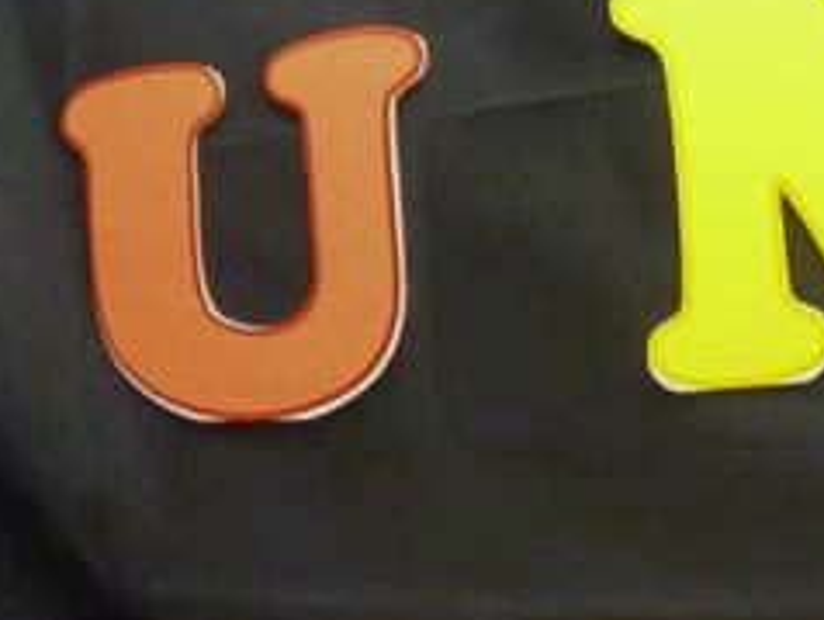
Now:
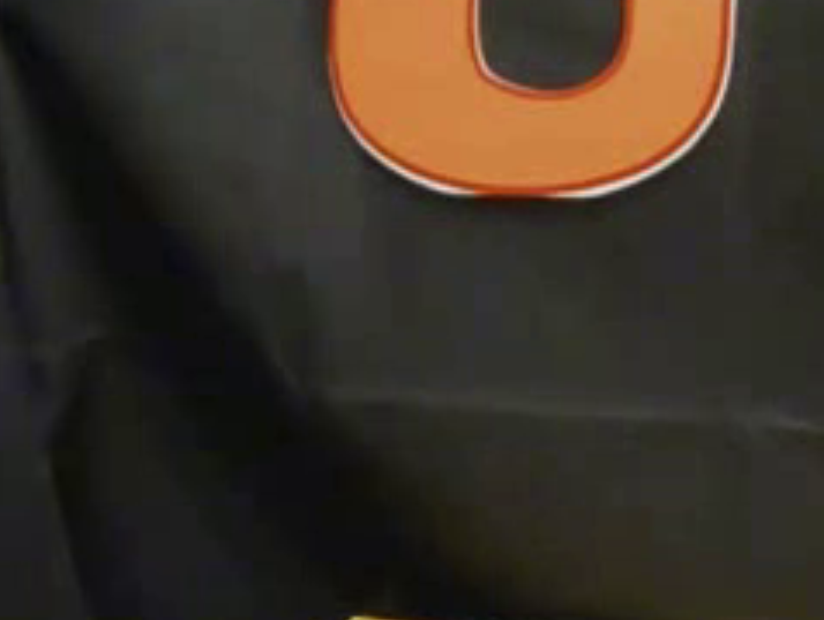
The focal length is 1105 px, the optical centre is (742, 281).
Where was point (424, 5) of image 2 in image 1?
[160, 255]
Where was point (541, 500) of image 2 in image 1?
out of view
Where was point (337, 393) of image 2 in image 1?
[146, 590]
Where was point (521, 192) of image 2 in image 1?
[255, 417]
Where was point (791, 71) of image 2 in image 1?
[462, 288]
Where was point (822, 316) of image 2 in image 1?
[511, 511]
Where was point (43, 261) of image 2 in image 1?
out of view
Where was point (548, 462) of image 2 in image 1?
out of view
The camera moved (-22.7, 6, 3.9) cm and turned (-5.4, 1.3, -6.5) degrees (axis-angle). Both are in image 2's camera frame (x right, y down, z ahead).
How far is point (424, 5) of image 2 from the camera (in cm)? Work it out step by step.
Match in image 1: (160, 255)
Lens distortion: too large to triangulate
Depth ≈ 67.0 cm
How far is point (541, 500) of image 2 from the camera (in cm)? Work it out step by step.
Match in image 1: out of view, so can't triangulate
Depth ≈ 69.3 cm
